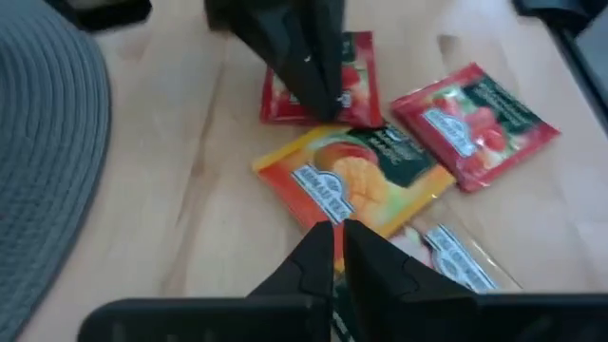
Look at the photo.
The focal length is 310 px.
Q1. Quick one: fingertip distance to the orange sachet at <356, 185>?
A1. approx. 3.6cm

